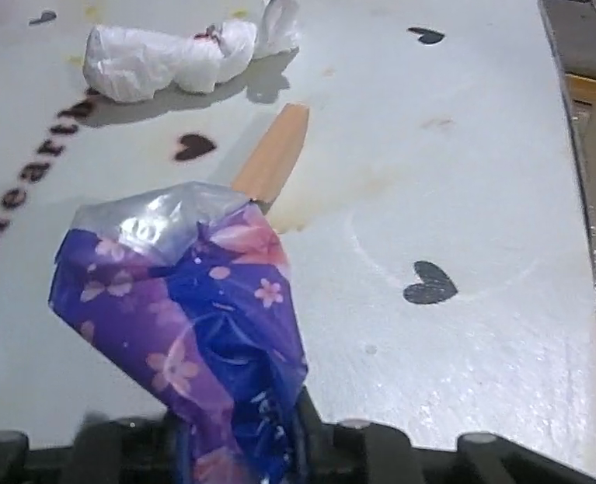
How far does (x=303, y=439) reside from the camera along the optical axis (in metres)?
0.101

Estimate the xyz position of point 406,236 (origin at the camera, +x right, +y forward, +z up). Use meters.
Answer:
(0.058, 0.306, 0.003)

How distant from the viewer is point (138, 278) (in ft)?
0.425

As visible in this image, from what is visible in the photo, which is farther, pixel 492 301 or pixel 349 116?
pixel 349 116

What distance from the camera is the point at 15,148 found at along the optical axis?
36.8 centimetres

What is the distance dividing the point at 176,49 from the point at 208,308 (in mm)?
284

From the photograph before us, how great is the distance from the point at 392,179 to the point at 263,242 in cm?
20.0

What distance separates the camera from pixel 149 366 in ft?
0.373

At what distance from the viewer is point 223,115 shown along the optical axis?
0.381m

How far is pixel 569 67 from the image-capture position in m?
0.842

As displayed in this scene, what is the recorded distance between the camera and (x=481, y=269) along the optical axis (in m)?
0.289

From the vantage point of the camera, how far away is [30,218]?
0.322 m

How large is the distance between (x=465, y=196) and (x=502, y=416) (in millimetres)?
135

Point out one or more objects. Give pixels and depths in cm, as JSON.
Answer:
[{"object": "purple bag", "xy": [188, 308], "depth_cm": 12.4}]

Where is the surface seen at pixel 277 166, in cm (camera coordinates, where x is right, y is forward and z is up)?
(-1.1, 31.6, 4.1)

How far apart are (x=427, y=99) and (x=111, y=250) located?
0.307 metres

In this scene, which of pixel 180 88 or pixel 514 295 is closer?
pixel 514 295

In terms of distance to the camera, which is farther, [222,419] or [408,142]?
[408,142]
